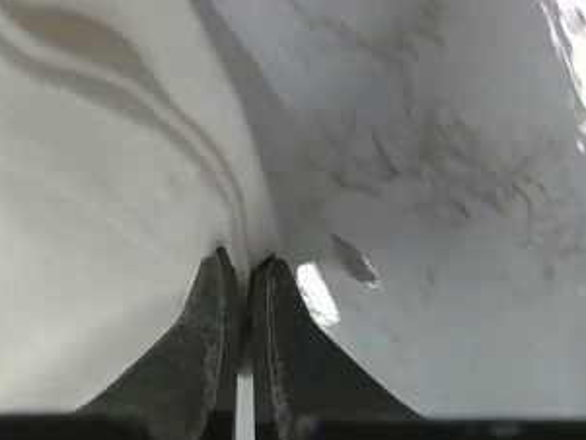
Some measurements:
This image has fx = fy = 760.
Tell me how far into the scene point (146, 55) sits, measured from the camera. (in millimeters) Estimated at 140 millimeters.
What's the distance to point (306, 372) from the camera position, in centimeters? Close to 9.0 centimeters.
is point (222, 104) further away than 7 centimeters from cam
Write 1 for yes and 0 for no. 1
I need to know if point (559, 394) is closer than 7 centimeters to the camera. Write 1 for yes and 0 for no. 0
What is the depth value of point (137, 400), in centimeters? It's roughly 8.2 centimeters from the lens.
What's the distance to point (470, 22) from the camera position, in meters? Maybe 0.128 meters.
